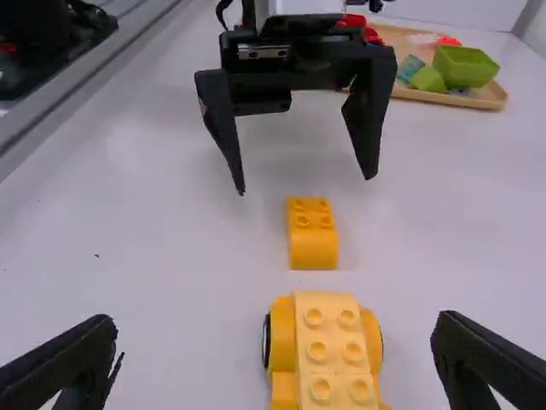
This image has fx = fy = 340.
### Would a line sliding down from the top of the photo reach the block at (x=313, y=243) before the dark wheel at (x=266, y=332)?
yes

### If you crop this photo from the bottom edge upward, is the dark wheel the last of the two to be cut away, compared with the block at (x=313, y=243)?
no

